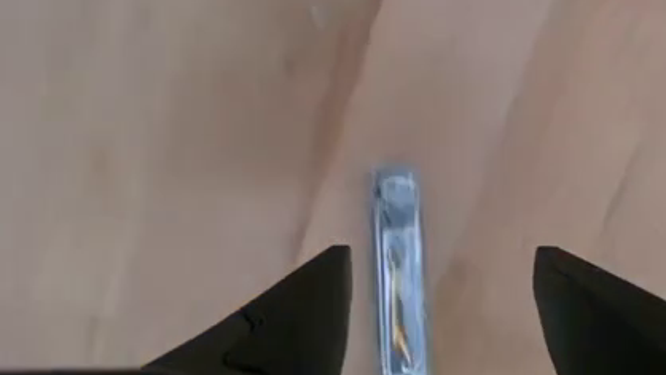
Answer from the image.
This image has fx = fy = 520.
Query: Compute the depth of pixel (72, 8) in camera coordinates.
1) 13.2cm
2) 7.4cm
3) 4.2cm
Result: 1
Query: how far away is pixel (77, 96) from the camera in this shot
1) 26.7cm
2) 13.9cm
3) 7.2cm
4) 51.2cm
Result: 2
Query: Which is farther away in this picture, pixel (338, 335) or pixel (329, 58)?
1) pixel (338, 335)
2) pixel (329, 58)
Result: 2
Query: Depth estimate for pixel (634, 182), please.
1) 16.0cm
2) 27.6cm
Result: 1
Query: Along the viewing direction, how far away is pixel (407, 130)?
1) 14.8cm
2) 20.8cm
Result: 1
